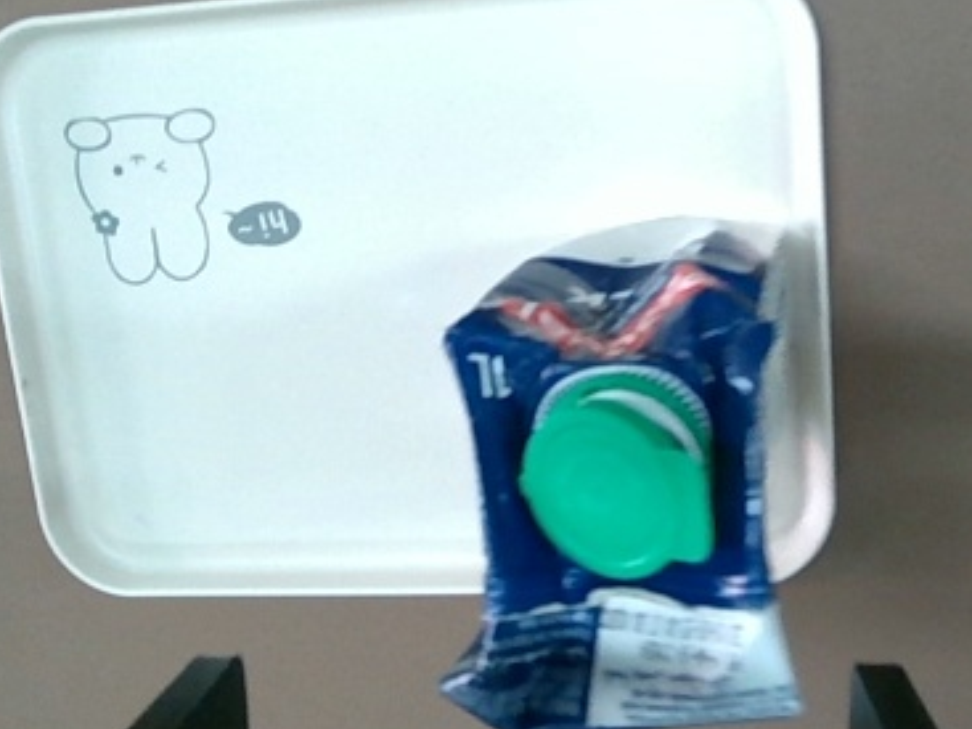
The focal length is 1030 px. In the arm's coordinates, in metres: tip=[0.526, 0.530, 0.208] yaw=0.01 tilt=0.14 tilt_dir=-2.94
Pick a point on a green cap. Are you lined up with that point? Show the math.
Green cap: pixel (615, 486)
Going straight down, the gripper lands at: (574, 650)
Offset right in the picture ≈ 0.008 m
Offset up in the picture ≈ 0.031 m
Picture right, in the arm's axes = (cos(yaw), sin(yaw)) = (cos(0.01), sin(0.01)) = (1.000, 0.010)
Picture up, in the arm's axes = (-sin(yaw), cos(yaw)) = (-0.010, 1.000)
Move = offset right × picture right + offset up × picture up = 0.008 × (1.000, 0.010) + 0.031 × (-0.010, 1.000) = (0.008, 0.031) m
New position = tip + move = (0.526, 0.530) + (0.008, 0.031) = (0.534, 0.561) m
Distance to move = √(0.008² + 0.031²) = 0.032 m
Lined up (within 0.02 m)? 0.032 ≥ 0.02, so no
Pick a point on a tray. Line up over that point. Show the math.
Tray: pixel (252, 200)
Going straight down, the gripper lands at: (574, 650)
Offset right in the picture ≈ -0.154 m
Offset up in the picture ≈ 0.073 m
Picture right, in the arm's axes = (cos(yaw), sin(yaw)) = (cos(0.01), sin(0.01)) = (1.000, 0.010)
Picture up, in the arm's axes = (-sin(yaw), cos(yaw)) = (-0.010, 1.000)
Move = offset right × picture right + offset up × picture up = -0.154 × (1.000, 0.010) + 0.073 × (-0.010, 1.000) = (-0.155, 0.071) m
New position = tip + move = (0.526, 0.530) + (-0.155, 0.071) = (0.371, 0.601) m
Distance to move = √((-0.155)² + 0.071²) = 0.170 m
Already lined up (within 0.02 m)? 0.170 ≥ 0.02, so no
